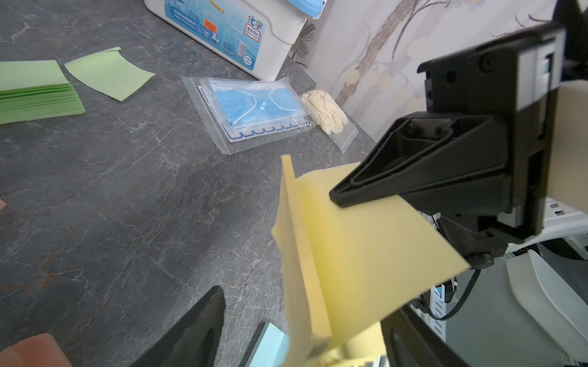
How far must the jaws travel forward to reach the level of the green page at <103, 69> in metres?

0.267

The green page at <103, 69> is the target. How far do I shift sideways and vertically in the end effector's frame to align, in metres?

left 0.280; up 0.090

